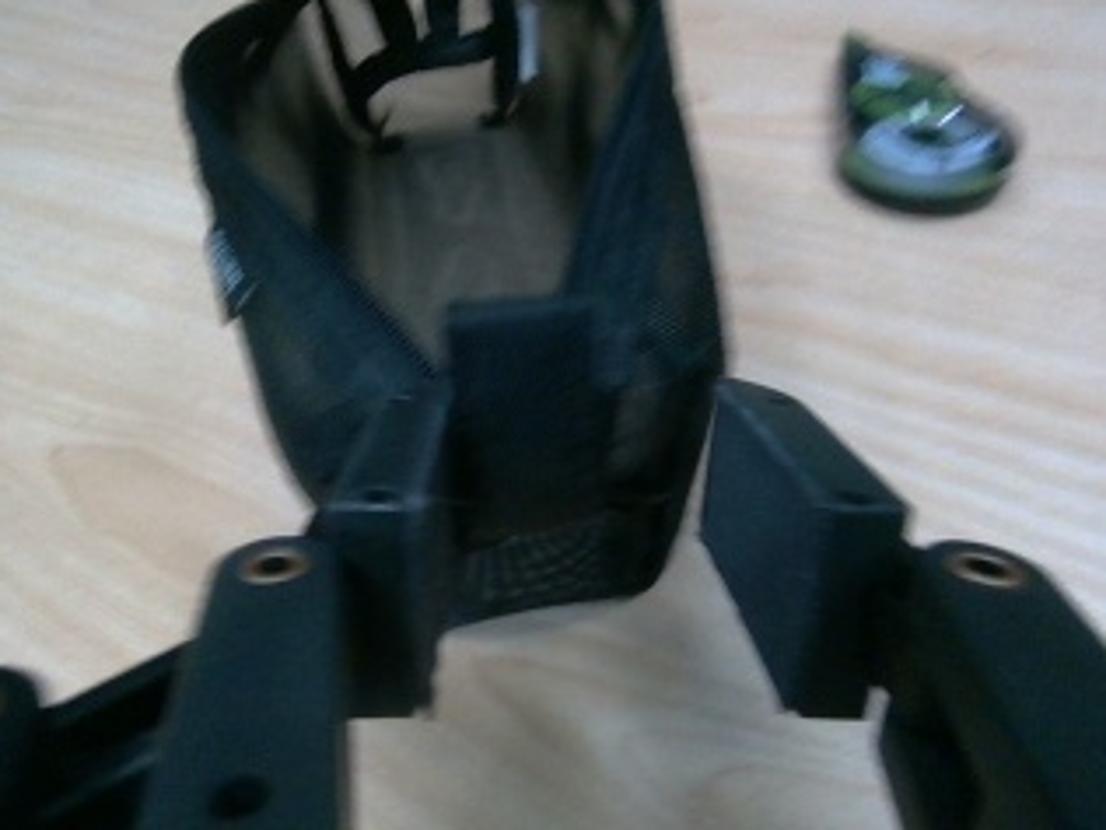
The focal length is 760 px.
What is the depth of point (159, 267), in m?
0.246
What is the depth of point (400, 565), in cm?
7.2
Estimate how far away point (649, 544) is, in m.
0.134
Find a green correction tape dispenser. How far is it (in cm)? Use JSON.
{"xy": [932, 148], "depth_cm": 22.3}
